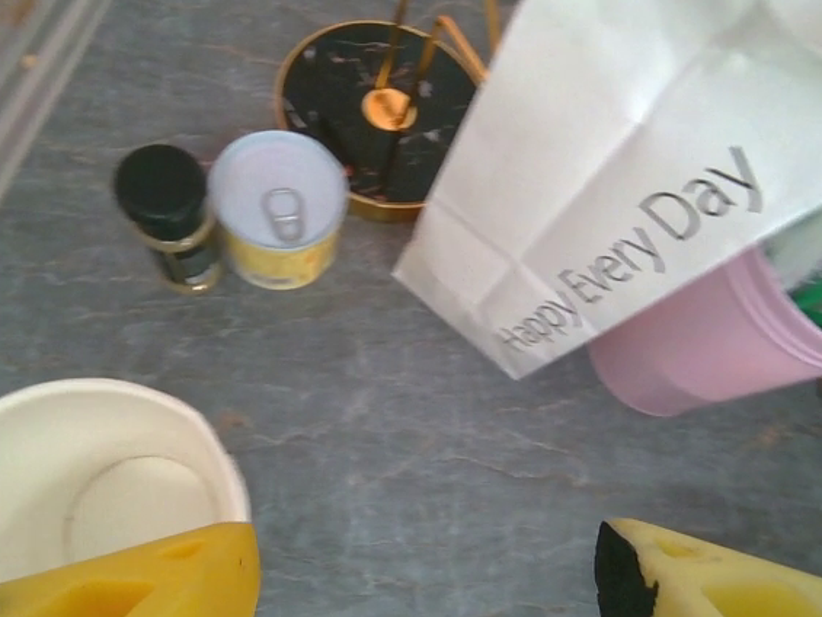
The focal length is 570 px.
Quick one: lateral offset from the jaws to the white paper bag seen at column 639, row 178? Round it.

3 inches right

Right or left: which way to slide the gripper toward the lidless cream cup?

Left

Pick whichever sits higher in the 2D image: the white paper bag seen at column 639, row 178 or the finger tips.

The white paper bag seen at column 639, row 178

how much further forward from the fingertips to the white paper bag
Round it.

5 inches

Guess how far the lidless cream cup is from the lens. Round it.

10 inches

